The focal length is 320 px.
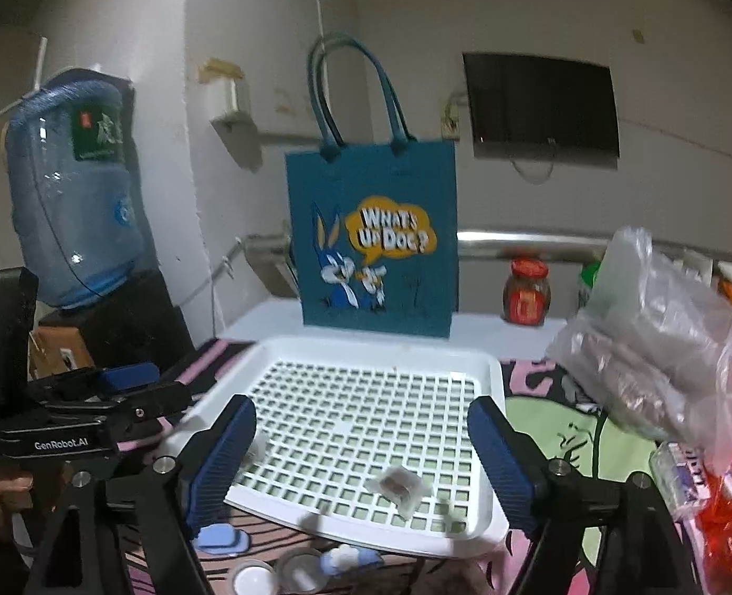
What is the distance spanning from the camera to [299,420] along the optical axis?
327 mm

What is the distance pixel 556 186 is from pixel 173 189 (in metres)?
1.567

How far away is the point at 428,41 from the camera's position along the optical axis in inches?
47.65

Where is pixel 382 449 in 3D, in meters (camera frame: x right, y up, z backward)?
(0.015, -0.142, -0.278)

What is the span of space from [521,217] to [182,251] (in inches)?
57.73

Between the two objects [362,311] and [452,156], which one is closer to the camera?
[452,156]

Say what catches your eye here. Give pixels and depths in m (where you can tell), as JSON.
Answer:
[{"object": "clear plastic bag", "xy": [668, 338]}, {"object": "water bottle", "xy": [72, 186]}, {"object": "red-lidded jar", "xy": [527, 292], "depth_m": 0.466}]

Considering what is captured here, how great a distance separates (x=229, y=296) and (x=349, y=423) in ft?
1.361

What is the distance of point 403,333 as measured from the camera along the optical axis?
512 mm

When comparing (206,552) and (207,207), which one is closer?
(206,552)

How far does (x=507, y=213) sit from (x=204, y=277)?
1.400m

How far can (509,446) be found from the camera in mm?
81

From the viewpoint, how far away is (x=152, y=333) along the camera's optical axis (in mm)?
508

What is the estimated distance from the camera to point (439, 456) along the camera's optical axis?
10.30 inches

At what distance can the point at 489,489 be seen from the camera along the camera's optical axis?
0.689 feet

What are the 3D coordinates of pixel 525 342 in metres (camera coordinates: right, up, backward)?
(0.245, -0.066, -0.450)

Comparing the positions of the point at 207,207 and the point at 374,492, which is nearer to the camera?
the point at 374,492

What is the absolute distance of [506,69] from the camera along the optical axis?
110.4 centimetres
